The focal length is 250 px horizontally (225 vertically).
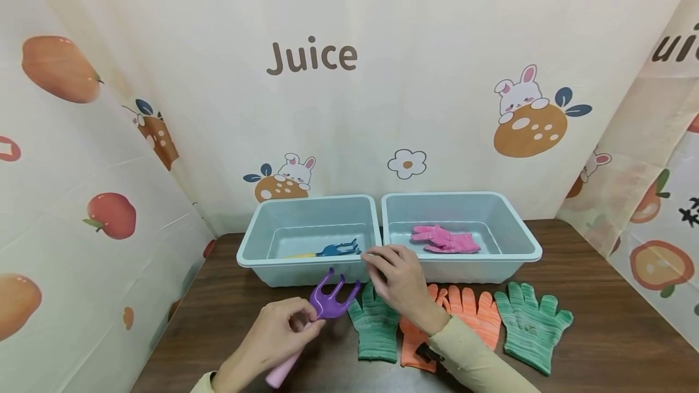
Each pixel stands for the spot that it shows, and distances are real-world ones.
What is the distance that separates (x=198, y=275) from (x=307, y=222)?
0.307 meters

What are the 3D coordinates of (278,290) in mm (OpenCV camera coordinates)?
(-168, 247, 600)

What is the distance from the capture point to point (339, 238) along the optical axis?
27.96 inches

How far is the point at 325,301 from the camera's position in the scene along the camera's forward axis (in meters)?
0.451

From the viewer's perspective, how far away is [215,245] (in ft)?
2.345

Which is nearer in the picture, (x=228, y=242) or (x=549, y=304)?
(x=549, y=304)

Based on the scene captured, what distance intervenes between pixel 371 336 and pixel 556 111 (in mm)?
603

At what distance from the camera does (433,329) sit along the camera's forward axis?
39.6 centimetres

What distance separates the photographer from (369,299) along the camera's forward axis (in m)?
0.551

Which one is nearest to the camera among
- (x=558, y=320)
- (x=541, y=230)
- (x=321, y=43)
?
(x=321, y=43)

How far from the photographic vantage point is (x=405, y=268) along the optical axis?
42.5 centimetres

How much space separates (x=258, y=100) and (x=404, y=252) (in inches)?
16.60

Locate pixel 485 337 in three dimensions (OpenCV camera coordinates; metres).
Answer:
(0.253, 0.291, 0.473)

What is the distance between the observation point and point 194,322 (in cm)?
53.5

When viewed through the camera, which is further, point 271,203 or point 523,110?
point 271,203

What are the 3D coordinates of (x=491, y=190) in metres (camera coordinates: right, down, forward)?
(0.349, -0.017, 0.621)

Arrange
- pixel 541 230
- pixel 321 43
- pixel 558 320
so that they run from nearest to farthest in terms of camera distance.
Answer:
pixel 321 43
pixel 558 320
pixel 541 230

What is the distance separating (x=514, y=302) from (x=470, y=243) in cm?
16.5

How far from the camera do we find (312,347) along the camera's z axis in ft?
1.630

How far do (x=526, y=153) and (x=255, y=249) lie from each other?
649 mm

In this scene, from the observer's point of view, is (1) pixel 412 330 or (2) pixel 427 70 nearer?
(2) pixel 427 70

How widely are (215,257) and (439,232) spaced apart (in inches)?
23.78

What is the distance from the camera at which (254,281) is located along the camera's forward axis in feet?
2.055
